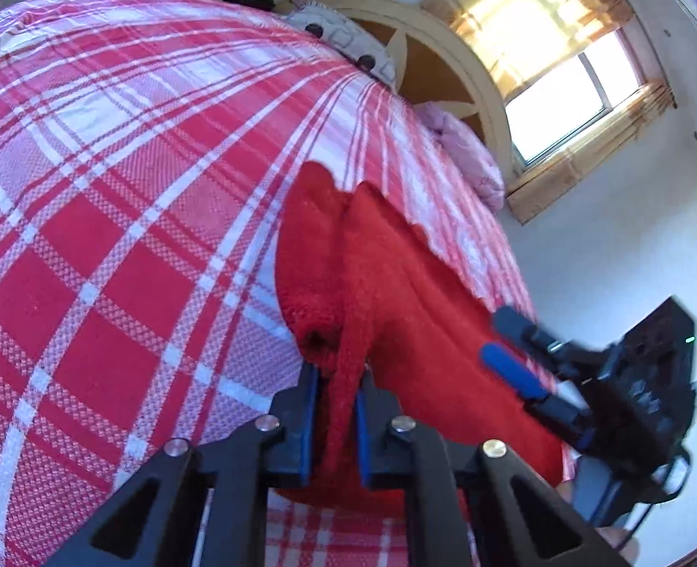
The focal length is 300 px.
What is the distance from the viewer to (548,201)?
1.61m

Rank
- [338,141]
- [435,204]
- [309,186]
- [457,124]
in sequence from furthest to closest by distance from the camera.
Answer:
[457,124]
[435,204]
[338,141]
[309,186]

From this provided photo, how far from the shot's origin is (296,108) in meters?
0.28

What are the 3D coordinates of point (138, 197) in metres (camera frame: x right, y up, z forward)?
(-0.094, 0.039, 0.106)

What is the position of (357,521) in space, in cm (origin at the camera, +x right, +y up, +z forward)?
(0.5, -10.1, 9.9)

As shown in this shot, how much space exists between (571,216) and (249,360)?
7.337 ft

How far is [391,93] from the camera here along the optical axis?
1106mm

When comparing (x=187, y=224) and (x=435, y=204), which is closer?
(x=187, y=224)

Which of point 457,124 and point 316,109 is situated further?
point 457,124

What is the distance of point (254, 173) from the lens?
6.96 inches

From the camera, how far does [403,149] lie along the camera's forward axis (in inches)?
21.63

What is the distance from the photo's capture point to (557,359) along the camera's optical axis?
0.14 metres

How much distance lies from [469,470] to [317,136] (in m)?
0.30

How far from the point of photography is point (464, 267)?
402mm

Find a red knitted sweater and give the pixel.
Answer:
[418,300]

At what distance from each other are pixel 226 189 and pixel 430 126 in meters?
1.34

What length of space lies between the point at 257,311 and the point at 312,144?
195mm

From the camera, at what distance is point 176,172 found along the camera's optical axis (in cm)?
13.0
